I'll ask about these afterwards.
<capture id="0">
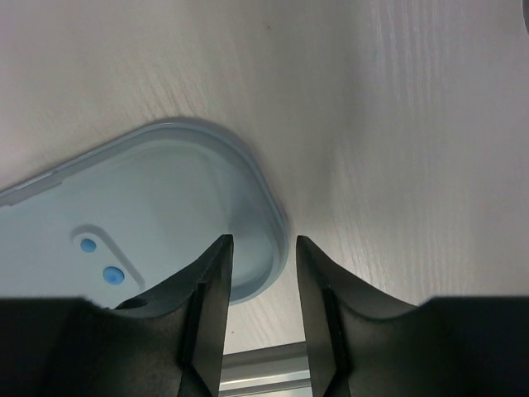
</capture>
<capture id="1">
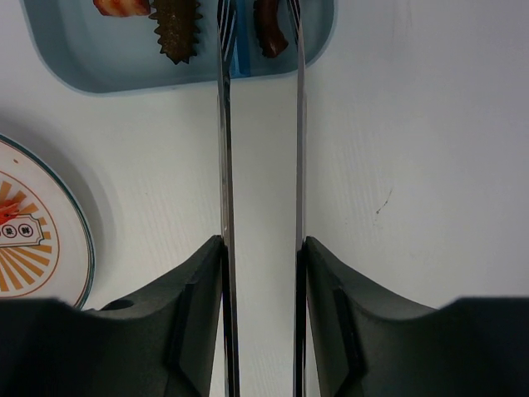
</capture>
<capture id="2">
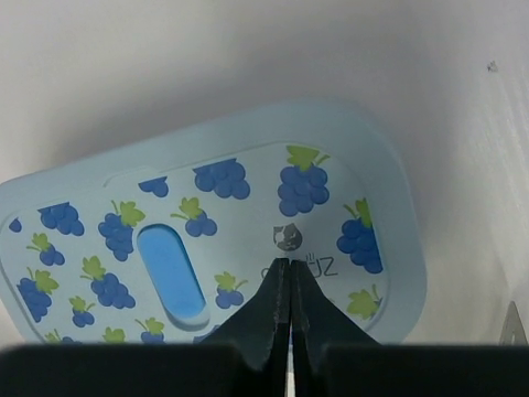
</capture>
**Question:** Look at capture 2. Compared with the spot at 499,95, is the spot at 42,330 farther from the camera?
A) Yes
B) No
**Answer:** A

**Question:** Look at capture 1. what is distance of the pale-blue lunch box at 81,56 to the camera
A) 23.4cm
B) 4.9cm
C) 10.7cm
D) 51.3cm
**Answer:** A

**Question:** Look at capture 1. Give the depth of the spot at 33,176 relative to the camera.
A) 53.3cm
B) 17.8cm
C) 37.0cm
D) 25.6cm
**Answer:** D

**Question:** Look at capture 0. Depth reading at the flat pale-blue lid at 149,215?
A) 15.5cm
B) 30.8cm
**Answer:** A

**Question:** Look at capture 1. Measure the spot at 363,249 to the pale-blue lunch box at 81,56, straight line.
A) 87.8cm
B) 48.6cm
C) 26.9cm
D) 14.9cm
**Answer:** C

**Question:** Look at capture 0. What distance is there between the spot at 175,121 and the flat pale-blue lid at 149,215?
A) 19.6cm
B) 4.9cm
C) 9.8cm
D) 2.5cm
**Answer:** B

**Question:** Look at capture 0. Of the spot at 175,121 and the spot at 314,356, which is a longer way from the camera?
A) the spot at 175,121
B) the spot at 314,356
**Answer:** A

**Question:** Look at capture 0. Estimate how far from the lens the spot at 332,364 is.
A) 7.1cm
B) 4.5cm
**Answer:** A

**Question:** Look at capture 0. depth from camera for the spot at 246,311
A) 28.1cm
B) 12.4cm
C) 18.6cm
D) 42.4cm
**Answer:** C

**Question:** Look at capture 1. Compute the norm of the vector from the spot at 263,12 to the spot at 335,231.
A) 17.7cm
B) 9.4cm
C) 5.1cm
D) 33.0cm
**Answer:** A

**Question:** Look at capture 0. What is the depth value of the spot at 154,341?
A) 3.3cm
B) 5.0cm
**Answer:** B

